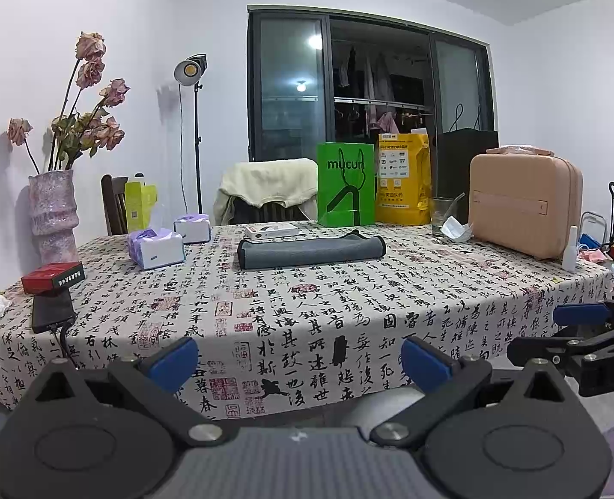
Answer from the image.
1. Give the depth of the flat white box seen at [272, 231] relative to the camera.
Around 34.0 inches
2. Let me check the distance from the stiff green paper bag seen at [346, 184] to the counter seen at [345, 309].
Around 25.7 inches
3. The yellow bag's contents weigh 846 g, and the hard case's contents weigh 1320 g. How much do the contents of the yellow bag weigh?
The contents of the yellow bag weigh 846 g.
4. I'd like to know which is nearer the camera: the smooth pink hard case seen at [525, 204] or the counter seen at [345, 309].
The counter
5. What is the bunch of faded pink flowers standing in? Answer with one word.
Vase
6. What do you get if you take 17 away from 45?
28
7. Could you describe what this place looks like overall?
It's a white-walled room with a big table draped in a cloth covered in Chinese calligraphy. Various items are spread over the table, including a vase of flowers, bags, tissue packs and a hard case. Behind it are a lamp on a stand and a dark-framed window with clothes hanging beyond it.
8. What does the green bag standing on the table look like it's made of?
Stiff paper
